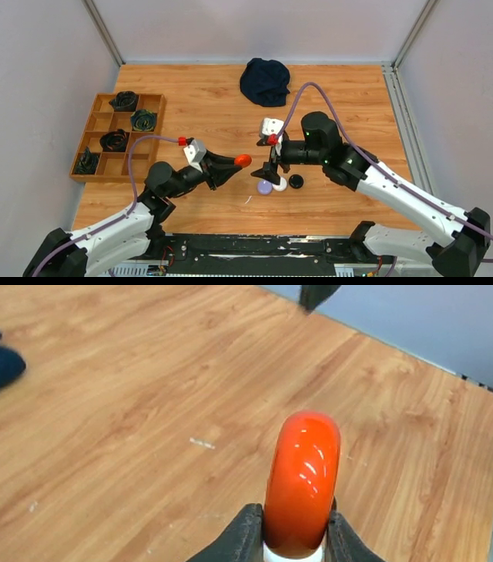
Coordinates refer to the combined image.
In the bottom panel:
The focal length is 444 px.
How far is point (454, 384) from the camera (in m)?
0.655
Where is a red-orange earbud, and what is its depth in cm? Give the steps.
Pixel: (303, 471)
Opposite edges: (287, 556), (316, 413)
Apparent size = sqrt((316 - 287)^2 + (556 - 413)^2) = 146 px
Physical size: about 4.5 cm
Distance = focal length * physical size / apparent size = 444 * 4.5 / 146 = 13.7 cm
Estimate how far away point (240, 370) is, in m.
0.543
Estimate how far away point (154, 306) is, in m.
0.603
